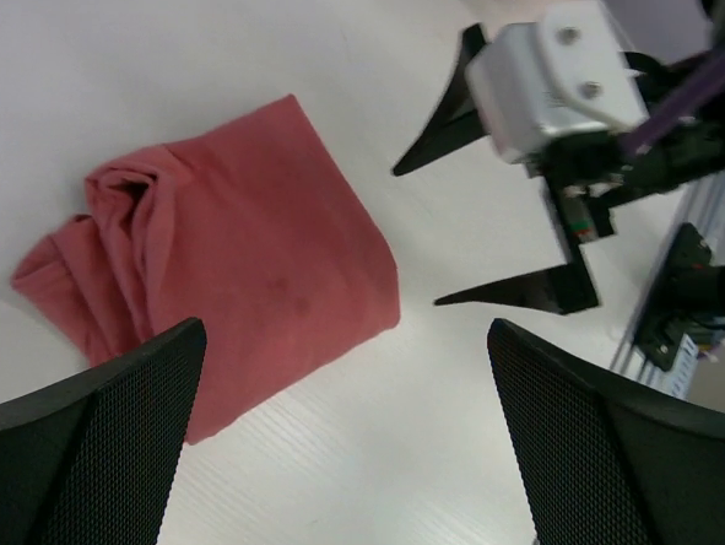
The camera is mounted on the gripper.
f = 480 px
Input: Between pixel (434,405) and pixel (320,260), how far is it (cm)?
Output: about 17.1 centimetres
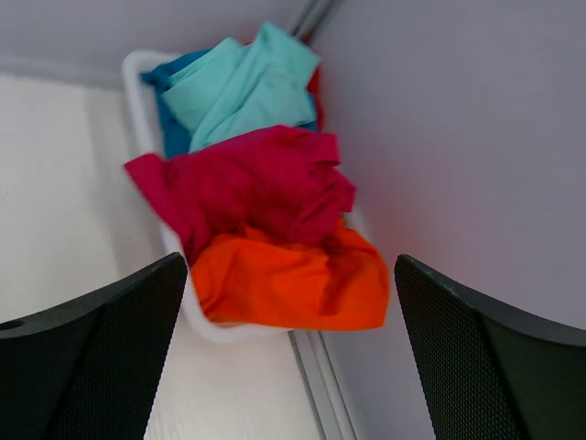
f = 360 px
Input: Between pixel (84,248) and pixel (493,73), how far is it (cm)?
Output: about 45.3 centimetres
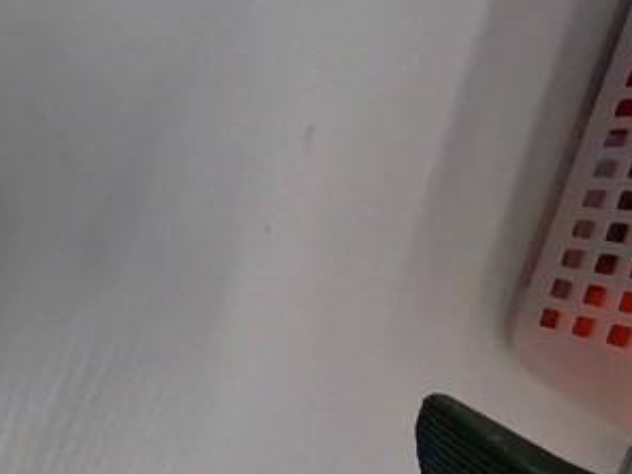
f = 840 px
Input: Between pixel (536,361) and pixel (304,321), how far is it (cm)?
Output: about 9.2 centimetres
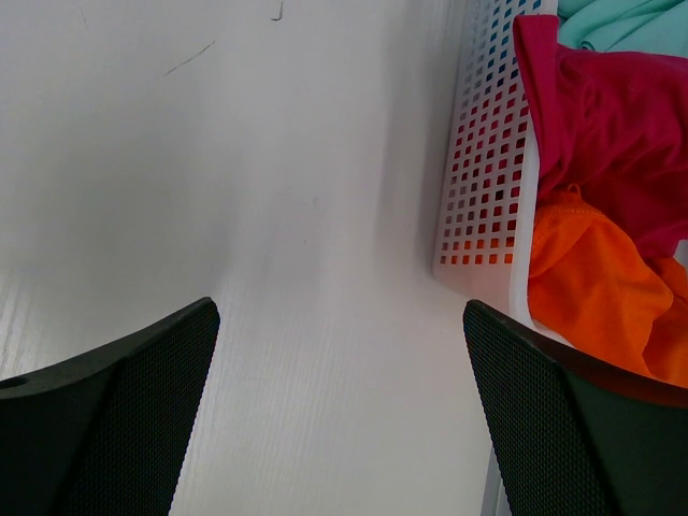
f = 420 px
Input: Between pixel (233,418) and pixel (282,423), how far is it (cm)?
Output: about 3.3 centimetres
